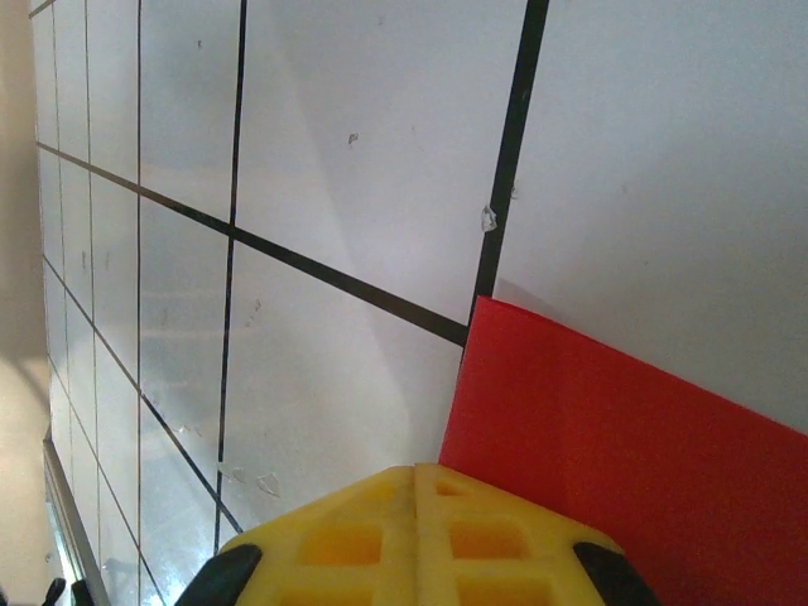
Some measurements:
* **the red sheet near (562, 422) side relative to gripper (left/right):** right
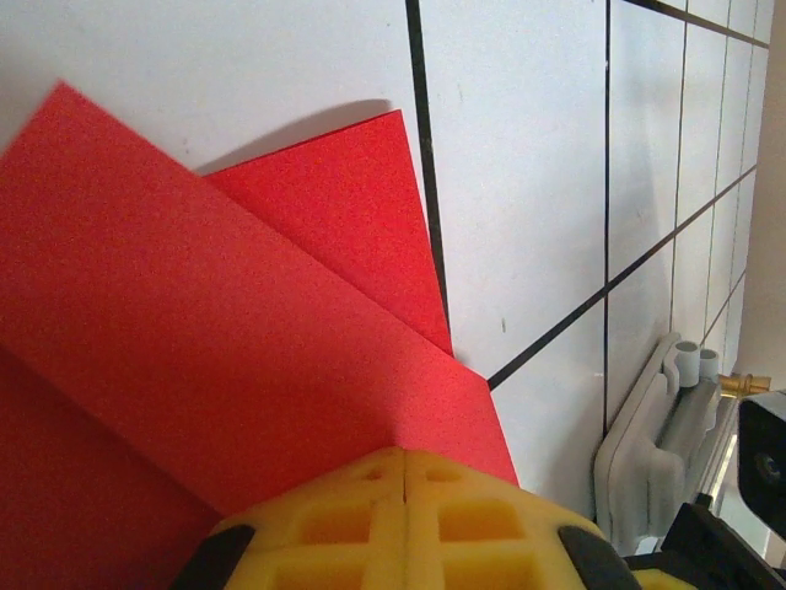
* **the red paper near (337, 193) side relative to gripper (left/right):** left
